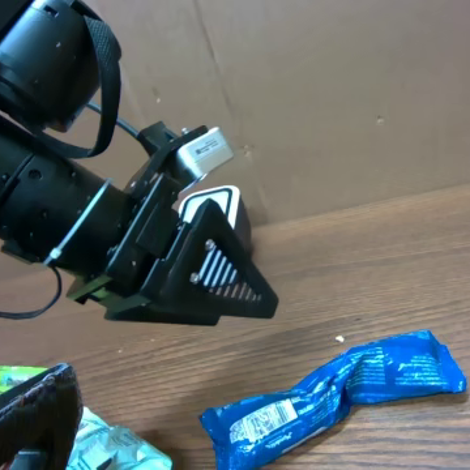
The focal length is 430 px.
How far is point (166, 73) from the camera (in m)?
0.586
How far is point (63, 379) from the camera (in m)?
0.089
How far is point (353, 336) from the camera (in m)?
0.383
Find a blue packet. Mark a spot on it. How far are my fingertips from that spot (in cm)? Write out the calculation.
Where the fingertips would meet: at (281, 388), depth: about 9.5 cm
Blue packet: at (397, 367), depth: about 29.9 cm
Ahead = object depth - fingertip depth = 29.9 - 9.5 = 20.4 cm
Right of the fingertips: about 8.2 cm
Down from the fingertips: about 6.0 cm
Distance = sqrt(ahead^2 + right^2 + down^2) = sqrt(20.4^2 + 8.2^2 + 6.0^2) = 22.8 cm
